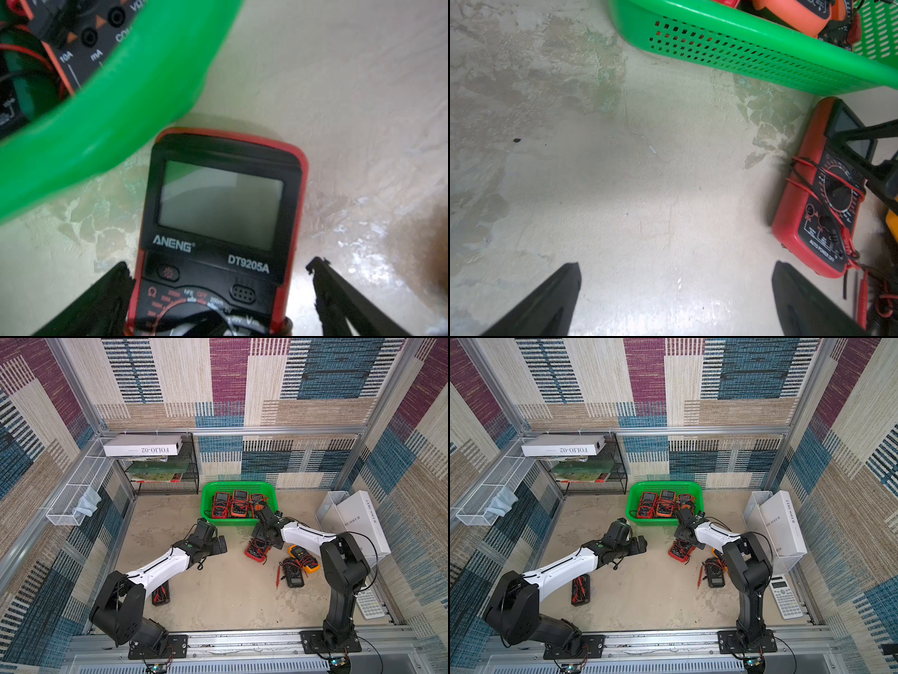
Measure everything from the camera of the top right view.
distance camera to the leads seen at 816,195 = 205 millimetres
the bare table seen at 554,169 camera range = 165 millimetres
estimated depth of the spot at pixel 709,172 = 209 millimetres
